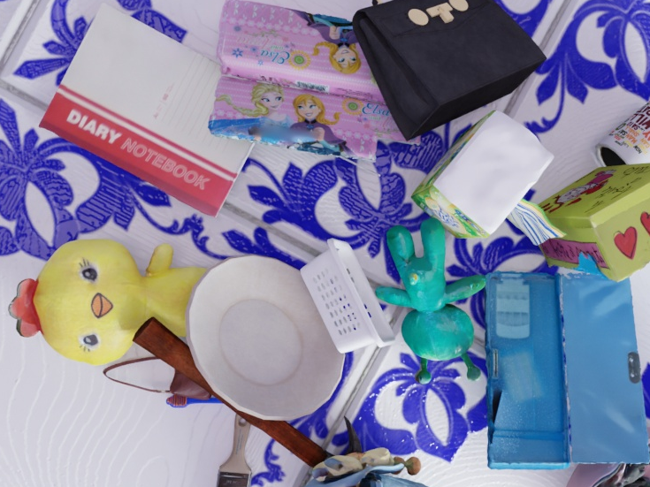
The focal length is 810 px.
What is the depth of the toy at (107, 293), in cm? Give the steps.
Endpoints: (8, 307), (185, 323)
True size ≈ 18.8 cm
Apparent size = √((185 - 8)² + (323 - 307)²) = 178 px
Distance = focal length · true size / apparent size = 810 · 18.8 / 178 = 85.6 cm
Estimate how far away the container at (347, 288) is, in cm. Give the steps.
Endpoints: (329, 239), (380, 346)
True size ≈ 13.2 cm
Apparent size = √((380 - 329)² + (346 - 239)²) = 119 px
Distance = focal length · true size / apparent size = 810 · 13.2 / 119 = 89.8 cm
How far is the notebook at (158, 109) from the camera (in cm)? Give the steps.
Endpoints: (70, 63), (247, 158)
True size ≈ 21.7 cm
Apparent size = √((247 - 70)² + (158 - 63)²) = 201 px
Distance = focal length · true size / apparent size = 810 · 21.7 / 201 = 87.4 cm
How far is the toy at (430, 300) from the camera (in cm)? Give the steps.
Endpoints: (431, 217), (422, 384)
True size ≈ 18.9 cm
Apparent size = √((431 - 422)² + (384 - 217)²) = 167 px
Distance = focal length · true size / apparent size = 810 · 18.9 / 167 = 91.7 cm
